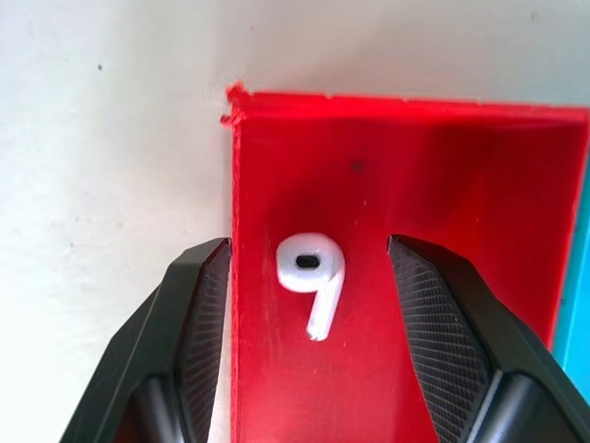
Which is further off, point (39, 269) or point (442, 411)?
point (39, 269)
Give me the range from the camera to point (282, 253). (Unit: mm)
113
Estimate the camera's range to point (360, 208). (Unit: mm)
116
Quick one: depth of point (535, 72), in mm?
115
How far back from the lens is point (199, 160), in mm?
115
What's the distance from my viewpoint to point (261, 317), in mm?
125
